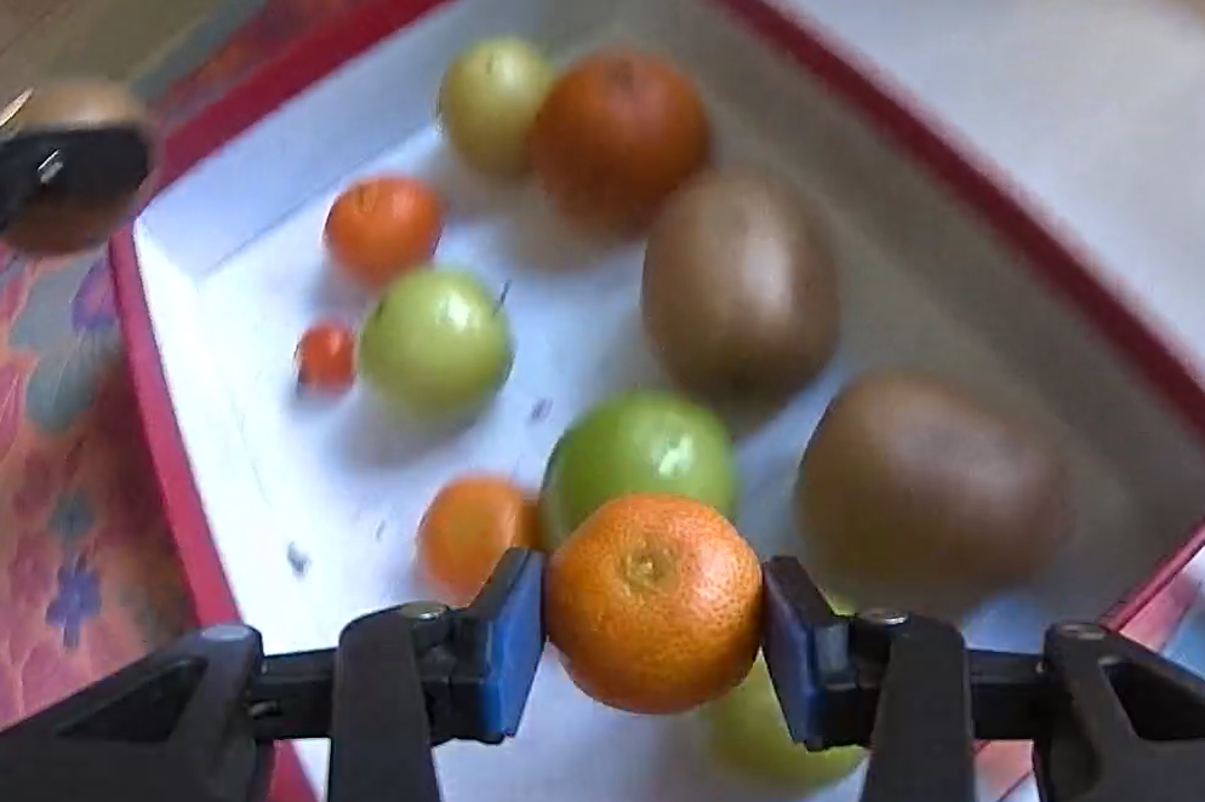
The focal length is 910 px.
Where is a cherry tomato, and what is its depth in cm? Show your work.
Pixel: (384, 228)
Edges: (331, 256), (440, 195)
Apparent size = √((440 − 331)² + (256 − 195)²) = 125 px
Real size ≈ 4.3 cm
Depth = focal length × real size / apparent size = 910 × 4.3 / 125 = 31.3 cm
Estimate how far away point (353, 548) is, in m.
0.266
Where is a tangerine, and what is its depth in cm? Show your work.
Pixel: (654, 595)
Edges: (654, 494), (654, 714)
Apparent size = 714 − 494 = 220 px
Real size ≈ 3.2 cm
Depth = focal length × real size / apparent size = 910 × 3.2 / 220 = 13.2 cm
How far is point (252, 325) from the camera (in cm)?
32.0
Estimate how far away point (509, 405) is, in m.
0.281
